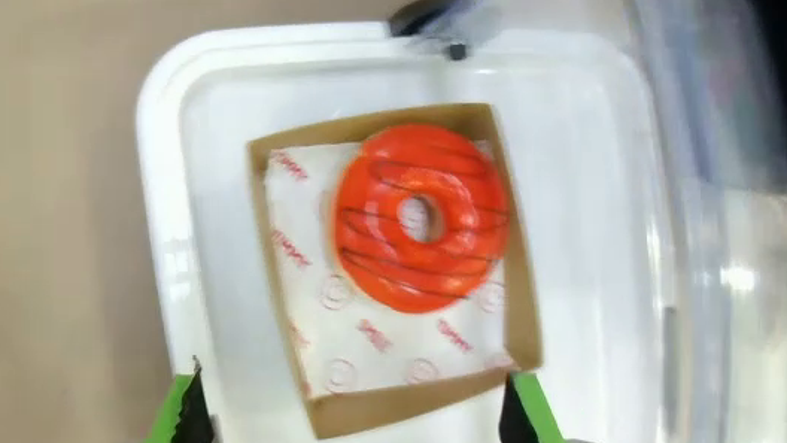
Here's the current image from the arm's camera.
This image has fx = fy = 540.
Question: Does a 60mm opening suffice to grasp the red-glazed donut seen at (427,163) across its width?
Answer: no

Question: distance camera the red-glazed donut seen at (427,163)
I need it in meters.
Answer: about 0.249m

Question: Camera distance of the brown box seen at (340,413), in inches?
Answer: about 10.1in

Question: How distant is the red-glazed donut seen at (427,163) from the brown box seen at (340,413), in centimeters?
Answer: about 12.9cm

